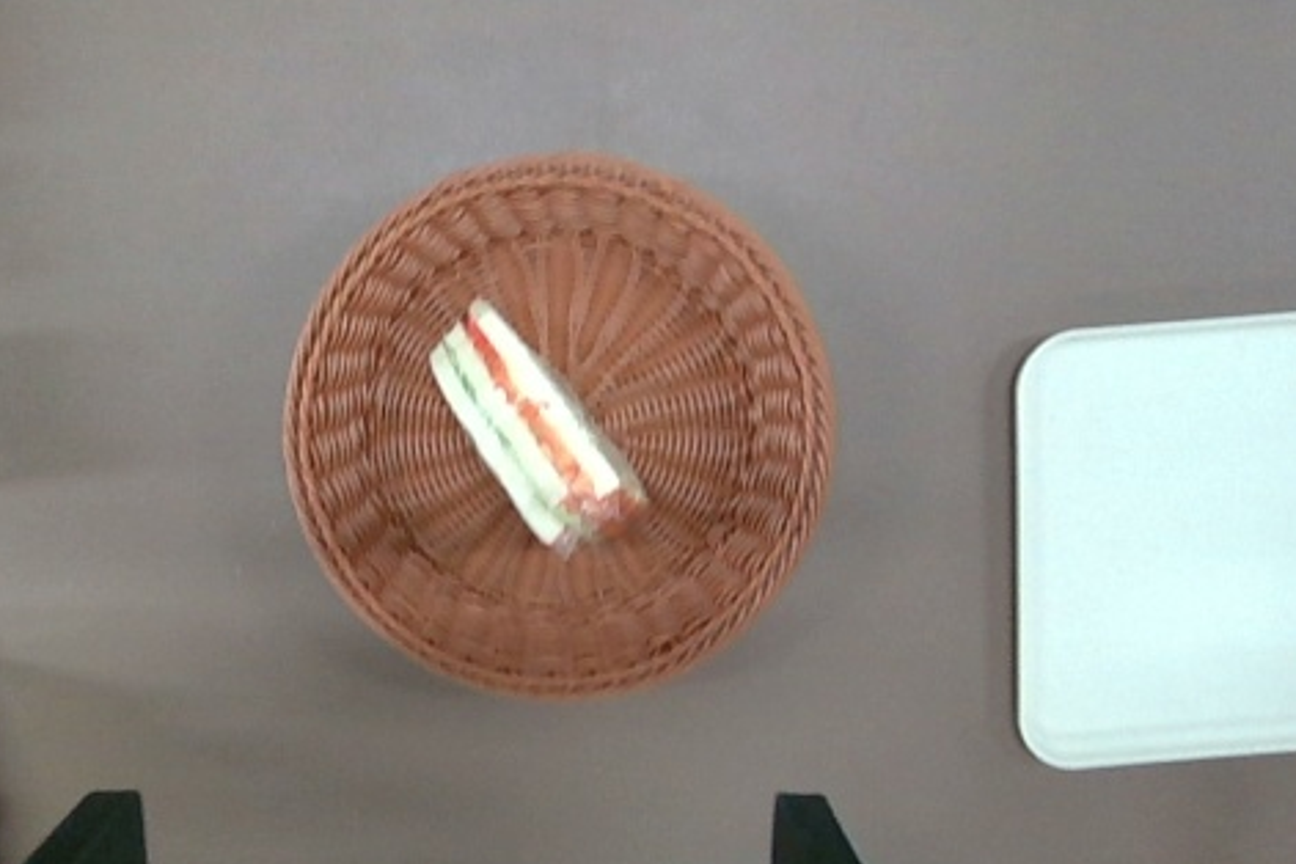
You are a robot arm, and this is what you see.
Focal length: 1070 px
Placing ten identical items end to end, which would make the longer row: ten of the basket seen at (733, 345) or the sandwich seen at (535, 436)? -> The basket
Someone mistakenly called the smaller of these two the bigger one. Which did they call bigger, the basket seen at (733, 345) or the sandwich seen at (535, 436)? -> The sandwich
